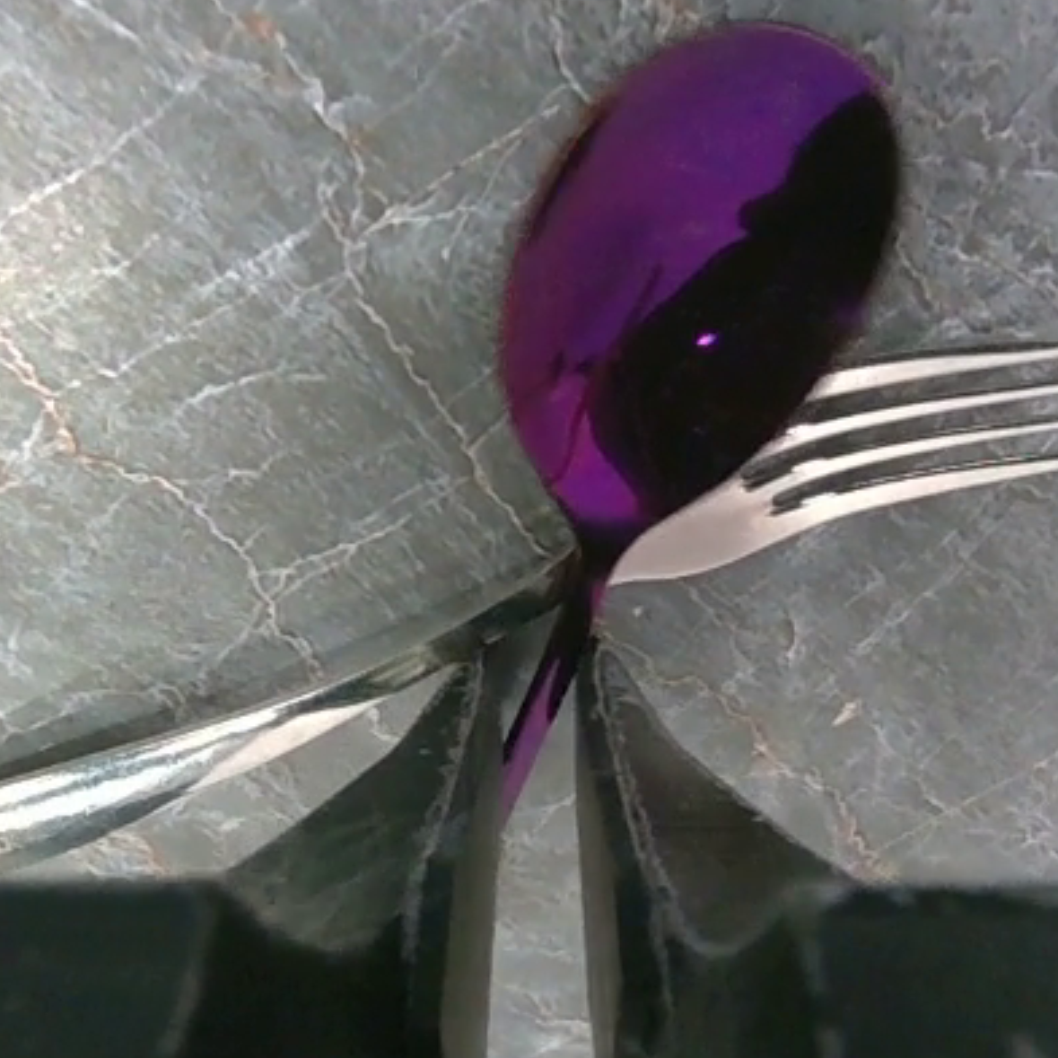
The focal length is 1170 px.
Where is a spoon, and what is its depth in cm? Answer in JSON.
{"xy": [703, 240], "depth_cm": 11.4}
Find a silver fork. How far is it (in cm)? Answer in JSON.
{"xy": [846, 464], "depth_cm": 14.5}
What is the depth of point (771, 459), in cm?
14.1
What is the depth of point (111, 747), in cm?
14.7
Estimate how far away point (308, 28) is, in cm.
10.6
